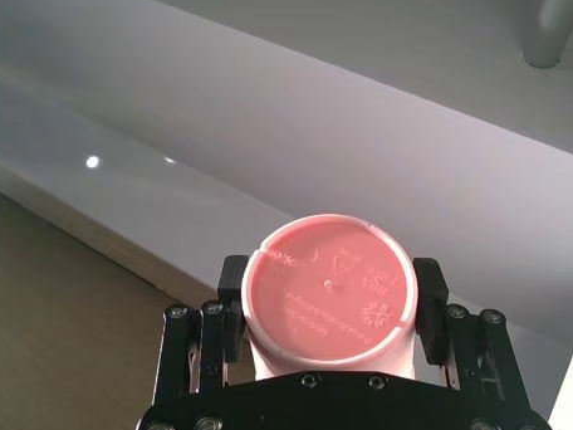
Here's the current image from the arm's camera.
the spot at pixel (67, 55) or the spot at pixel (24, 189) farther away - the spot at pixel (24, 189)
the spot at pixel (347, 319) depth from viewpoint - 5.6 in
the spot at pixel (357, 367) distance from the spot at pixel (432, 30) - 26.9 in
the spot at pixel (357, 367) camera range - 5.3 in
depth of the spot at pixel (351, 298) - 5.8 in
